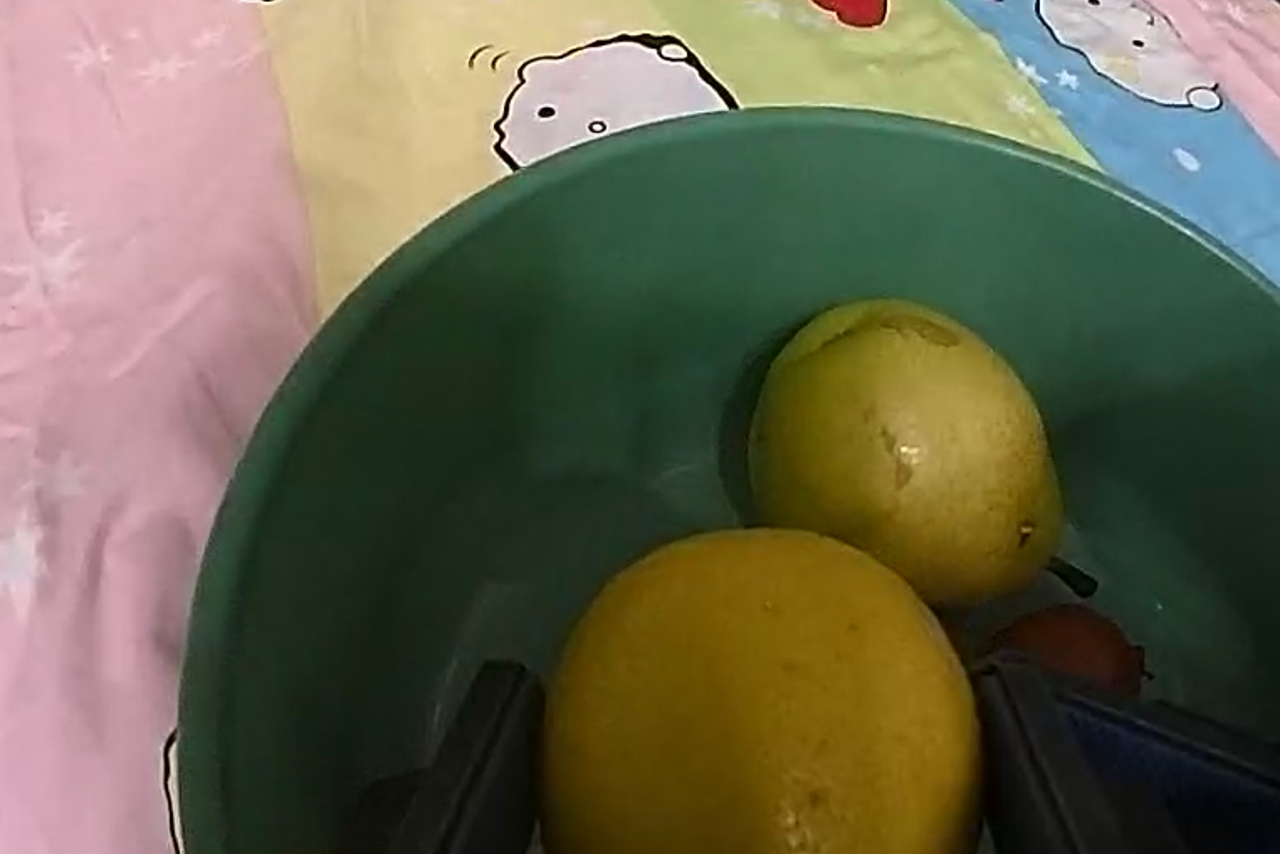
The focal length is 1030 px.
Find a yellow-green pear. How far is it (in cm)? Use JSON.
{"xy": [907, 451], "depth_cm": 17.3}
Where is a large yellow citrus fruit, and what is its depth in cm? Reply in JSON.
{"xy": [765, 762], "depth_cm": 9.5}
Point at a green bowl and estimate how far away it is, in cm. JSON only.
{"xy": [370, 442], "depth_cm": 13.3}
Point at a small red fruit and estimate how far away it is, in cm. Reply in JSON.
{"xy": [1084, 644], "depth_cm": 18.7}
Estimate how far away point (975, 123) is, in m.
0.31
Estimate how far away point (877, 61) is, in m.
0.32
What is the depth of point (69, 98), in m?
0.22
